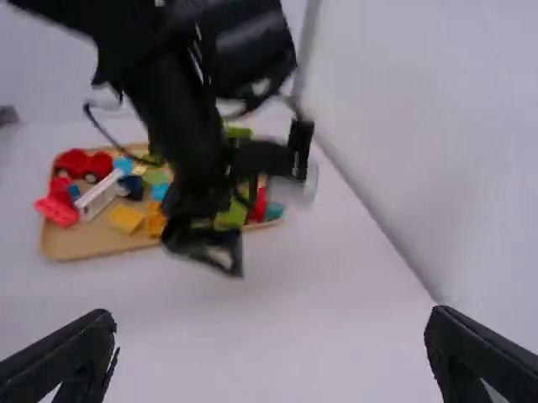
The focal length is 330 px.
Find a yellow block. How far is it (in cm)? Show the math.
Location: (127, 218)
Edges: (121, 231), (132, 206)
Apparent size = sqrt((132 - 121)**2 + (231 - 206)**2) = 27 px
Actual size ~ 4.3 cm
Depth = focal length * actual size / apparent size = 330 * 4.3 / 27 = 52.6 cm
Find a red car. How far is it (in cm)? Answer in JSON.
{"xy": [85, 164], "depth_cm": 57.7}
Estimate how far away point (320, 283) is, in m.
0.505
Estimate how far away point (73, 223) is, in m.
0.512
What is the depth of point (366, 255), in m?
0.560
